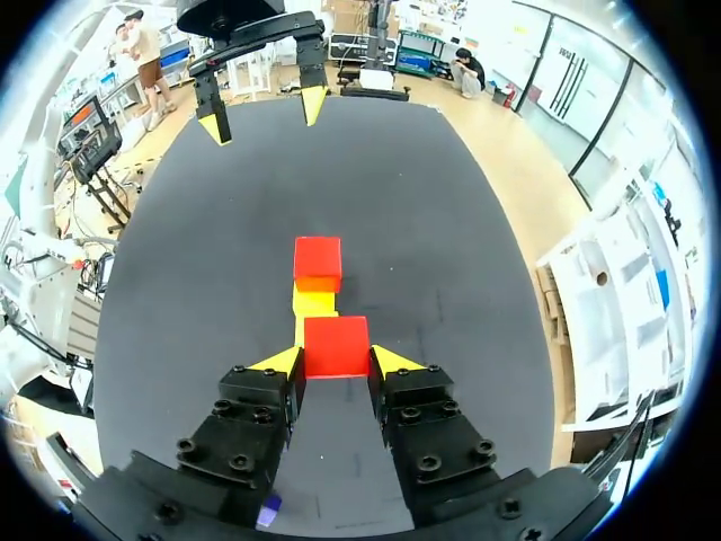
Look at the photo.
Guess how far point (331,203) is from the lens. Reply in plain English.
It's about 0.329 m away.

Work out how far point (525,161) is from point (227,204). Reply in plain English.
The distance is about 2.785 m.

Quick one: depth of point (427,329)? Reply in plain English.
Approximately 0.254 m.

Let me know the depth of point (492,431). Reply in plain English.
Looks like 0.192 m.

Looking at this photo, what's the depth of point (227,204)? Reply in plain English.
Close to 0.320 m.

